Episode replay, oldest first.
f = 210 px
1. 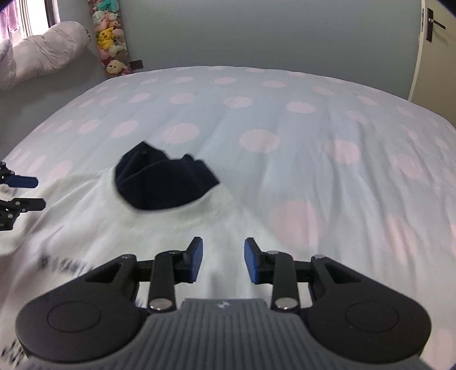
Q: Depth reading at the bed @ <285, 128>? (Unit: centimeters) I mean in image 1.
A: 39.4
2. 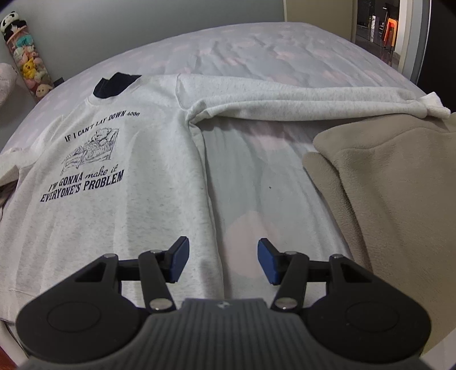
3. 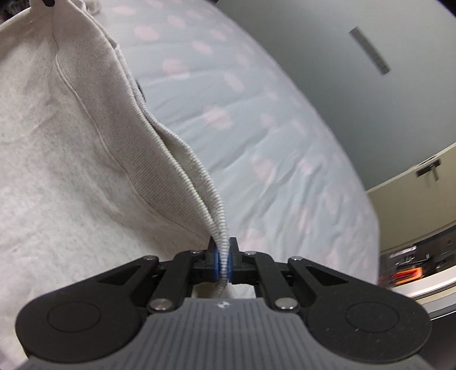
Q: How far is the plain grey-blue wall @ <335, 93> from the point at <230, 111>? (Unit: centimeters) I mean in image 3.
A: 136.8
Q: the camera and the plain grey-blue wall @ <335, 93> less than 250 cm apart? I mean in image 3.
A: Yes
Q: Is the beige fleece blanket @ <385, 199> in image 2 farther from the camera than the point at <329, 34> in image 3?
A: No
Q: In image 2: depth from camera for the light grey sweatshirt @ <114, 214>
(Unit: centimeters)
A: 28.5
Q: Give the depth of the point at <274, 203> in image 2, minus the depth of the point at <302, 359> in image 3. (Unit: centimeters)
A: 22.4
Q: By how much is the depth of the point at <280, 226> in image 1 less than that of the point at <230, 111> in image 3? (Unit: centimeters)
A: 22.1
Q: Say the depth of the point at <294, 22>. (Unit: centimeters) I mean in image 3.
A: 121.9
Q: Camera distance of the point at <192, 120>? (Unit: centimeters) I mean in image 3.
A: 38.1
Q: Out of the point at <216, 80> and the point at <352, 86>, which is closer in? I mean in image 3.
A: point at <216, 80>
